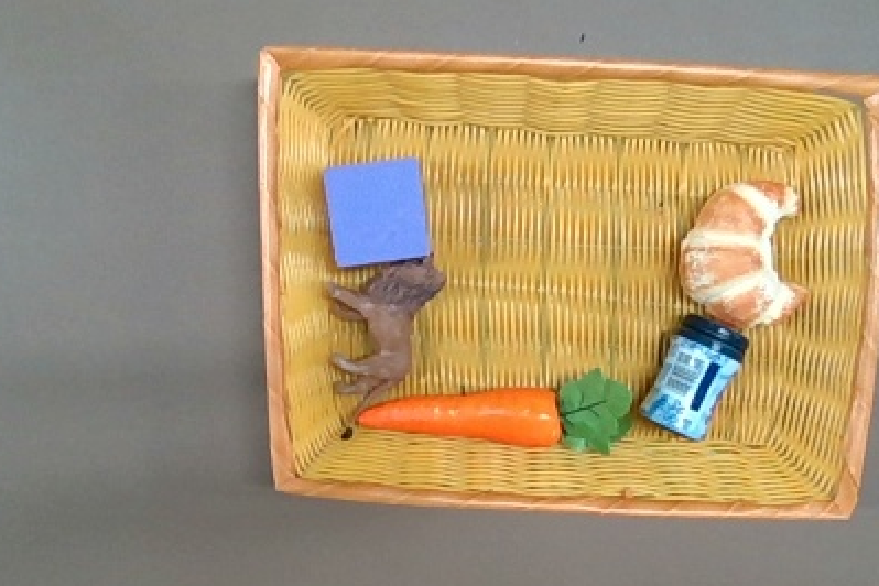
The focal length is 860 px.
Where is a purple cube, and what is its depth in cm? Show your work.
Position in the image: (375, 197)
Edge pixels: (370, 161), (383, 260)
Apparent size = √((383 − 370)² + (260 − 161)²) = 100 px
True size ≈ 6.1 cm
Depth = focal length × true size / apparent size = 860 × 6.1 / 100 = 52.5 cm
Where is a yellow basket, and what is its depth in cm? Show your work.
Position in the image: (571, 170)
Edge pixels: (558, 510), (577, 59)
Apparent size = √((577 − 558)² + (510 − 59)²) = 451 px
True size ≈ 28.7 cm
Depth = focal length × true size / apparent size = 860 × 28.7 / 451 = 54.7 cm
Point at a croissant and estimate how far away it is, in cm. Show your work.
Position in the image: (728, 252)
Edge pixels: (734, 183), (747, 326)
Apparent size = √((747 − 734)² + (326 − 183)²) = 144 px
True size ≈ 9.5 cm
Depth = focal length × true size / apparent size = 860 × 9.5 / 144 = 56.7 cm
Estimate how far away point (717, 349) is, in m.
0.57
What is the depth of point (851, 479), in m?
0.57
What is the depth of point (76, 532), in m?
0.63
